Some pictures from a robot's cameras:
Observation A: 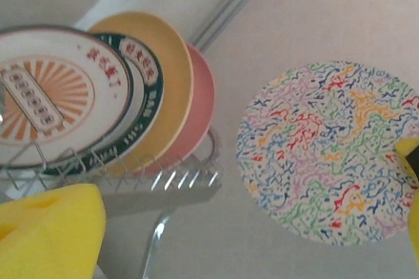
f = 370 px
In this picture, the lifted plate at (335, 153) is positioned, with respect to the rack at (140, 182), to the right.
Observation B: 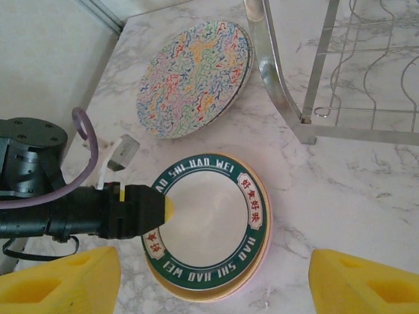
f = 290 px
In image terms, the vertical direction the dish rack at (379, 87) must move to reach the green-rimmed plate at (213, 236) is down.
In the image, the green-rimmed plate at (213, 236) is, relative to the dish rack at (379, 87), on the left.
